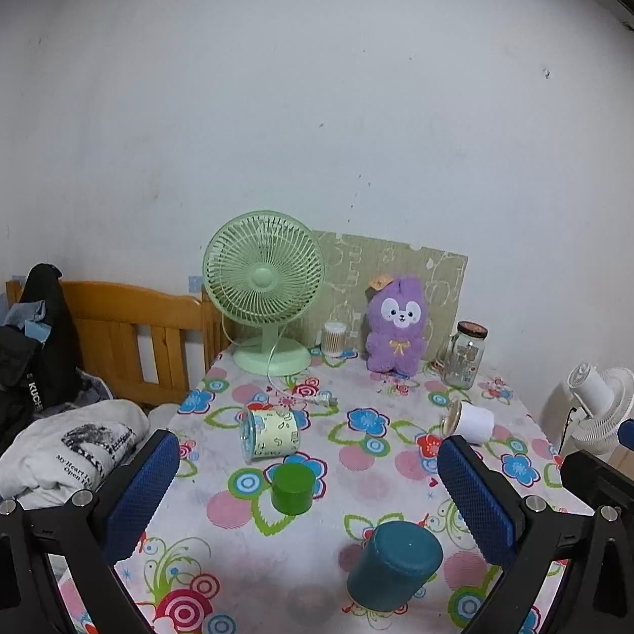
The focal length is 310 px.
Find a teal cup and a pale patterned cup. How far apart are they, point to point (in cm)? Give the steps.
Teal cup: at (393, 572), depth ≈ 18.0 cm
Pale patterned cup: at (270, 436), depth ≈ 39.2 cm
Offset across the image ≈ 12.4 cm
Depth offset = 39.2 − 18.0 = 21.2 cm
Distance = √(offset across the image² + depth offset²) = √(12.4² + 21.2²) = 24.6 cm
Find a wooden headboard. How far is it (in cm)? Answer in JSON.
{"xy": [137, 325], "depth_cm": 80.1}
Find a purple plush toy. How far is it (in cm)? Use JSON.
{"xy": [397, 325], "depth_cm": 65.4}
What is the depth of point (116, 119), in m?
0.575
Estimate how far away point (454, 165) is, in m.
0.586
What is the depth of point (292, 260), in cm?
51.7
